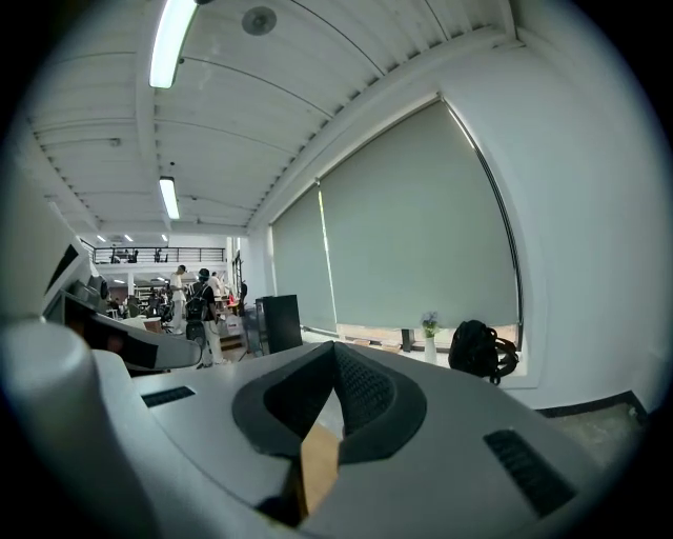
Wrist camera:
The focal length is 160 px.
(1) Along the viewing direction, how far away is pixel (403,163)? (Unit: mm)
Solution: ~1196 millimetres
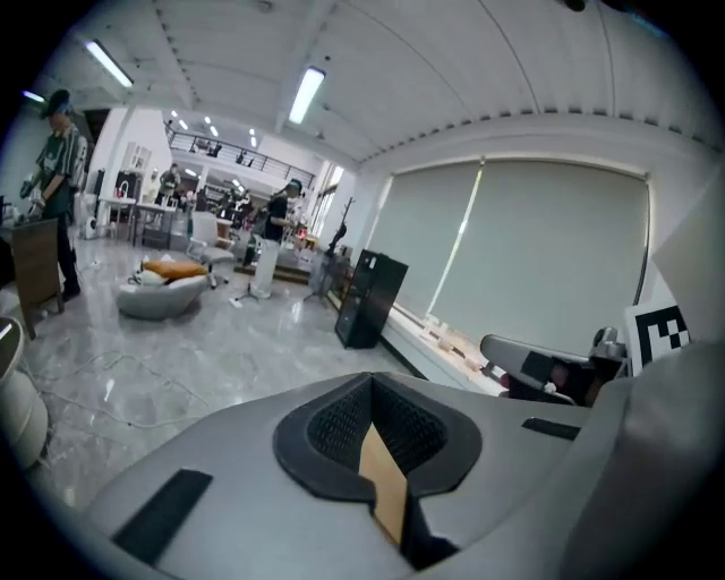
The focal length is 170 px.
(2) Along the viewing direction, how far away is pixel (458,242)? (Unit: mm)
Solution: ~1698 millimetres
